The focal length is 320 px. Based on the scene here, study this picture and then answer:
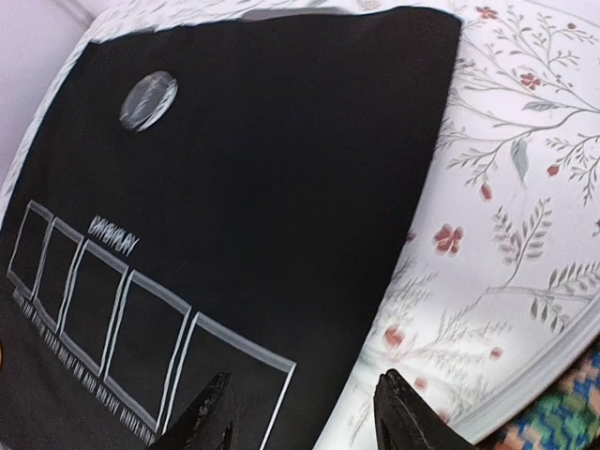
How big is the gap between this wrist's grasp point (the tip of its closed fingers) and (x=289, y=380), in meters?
0.071

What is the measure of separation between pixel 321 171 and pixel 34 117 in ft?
1.716

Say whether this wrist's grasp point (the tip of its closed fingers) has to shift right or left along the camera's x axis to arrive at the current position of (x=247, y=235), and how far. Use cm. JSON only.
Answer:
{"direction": "left", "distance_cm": 3.4}

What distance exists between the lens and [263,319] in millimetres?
172

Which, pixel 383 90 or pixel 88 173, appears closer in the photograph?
pixel 383 90

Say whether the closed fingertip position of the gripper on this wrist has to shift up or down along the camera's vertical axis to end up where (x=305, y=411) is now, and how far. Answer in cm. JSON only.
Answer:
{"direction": "down", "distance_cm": 4.6}

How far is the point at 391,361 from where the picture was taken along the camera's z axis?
6.12 inches

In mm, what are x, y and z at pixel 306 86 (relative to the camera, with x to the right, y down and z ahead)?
(3, -94, 207)

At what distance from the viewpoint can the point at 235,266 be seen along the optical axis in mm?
189

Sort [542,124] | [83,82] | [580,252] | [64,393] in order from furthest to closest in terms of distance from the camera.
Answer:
[83,82] > [64,393] > [542,124] > [580,252]

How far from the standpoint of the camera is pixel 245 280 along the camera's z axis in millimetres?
183

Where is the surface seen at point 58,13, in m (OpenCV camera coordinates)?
(-0.450, -0.387, 0.383)

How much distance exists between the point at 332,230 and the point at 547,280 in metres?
0.127

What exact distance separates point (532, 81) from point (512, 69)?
0.053 ft

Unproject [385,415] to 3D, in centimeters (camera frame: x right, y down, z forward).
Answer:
(2.6, 5.9, 8.3)

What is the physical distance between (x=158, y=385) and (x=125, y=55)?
356mm

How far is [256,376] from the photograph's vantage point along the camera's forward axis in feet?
0.537

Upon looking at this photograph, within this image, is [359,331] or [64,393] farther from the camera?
[64,393]

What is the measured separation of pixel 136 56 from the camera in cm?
29.9

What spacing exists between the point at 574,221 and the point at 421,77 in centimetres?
12.9

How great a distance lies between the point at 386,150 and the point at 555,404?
15.9 cm

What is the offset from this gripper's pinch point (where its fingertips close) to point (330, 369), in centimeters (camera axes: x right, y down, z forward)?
(1.3, 2.2, 5.8)

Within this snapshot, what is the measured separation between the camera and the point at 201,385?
0.574ft

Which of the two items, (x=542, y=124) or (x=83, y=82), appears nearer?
(x=542, y=124)

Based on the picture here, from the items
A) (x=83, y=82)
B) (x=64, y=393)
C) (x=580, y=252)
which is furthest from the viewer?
(x=83, y=82)

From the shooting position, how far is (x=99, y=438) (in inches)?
7.62

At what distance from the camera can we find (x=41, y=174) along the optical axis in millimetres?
304
